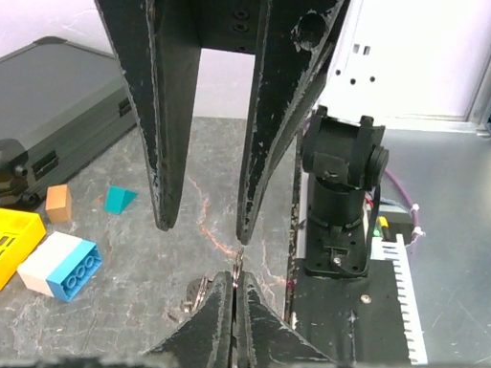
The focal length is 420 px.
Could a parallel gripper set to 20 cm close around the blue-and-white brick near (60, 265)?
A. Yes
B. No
A.
